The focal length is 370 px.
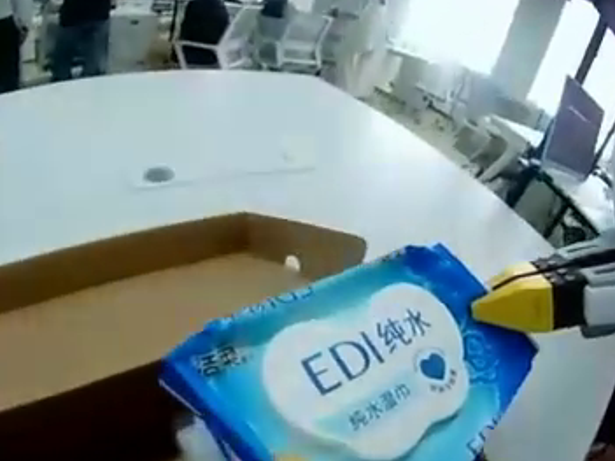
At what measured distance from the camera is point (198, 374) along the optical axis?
4.80 inches

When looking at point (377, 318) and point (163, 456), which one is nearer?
point (377, 318)

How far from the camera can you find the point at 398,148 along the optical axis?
0.815 m

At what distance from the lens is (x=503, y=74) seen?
3.926 meters

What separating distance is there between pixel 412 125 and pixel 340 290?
419.5 centimetres

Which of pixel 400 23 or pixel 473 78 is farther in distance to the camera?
pixel 400 23

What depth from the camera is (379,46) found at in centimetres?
346.1

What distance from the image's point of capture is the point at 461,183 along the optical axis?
2.528 ft

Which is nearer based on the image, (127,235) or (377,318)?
(377,318)

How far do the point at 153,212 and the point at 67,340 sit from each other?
8.98 inches

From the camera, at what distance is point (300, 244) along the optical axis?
30.8cm

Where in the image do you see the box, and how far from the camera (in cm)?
[30, 340], 19.1 cm

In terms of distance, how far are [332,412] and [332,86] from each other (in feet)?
3.763

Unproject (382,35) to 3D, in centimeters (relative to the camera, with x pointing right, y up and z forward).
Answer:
(79.4, 201.9, 338.5)

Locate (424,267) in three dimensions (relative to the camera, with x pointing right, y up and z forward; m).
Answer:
(0.068, -0.019, 0.206)

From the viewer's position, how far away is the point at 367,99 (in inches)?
166.99

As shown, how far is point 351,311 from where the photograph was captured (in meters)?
0.166

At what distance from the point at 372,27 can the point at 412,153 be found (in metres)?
2.984
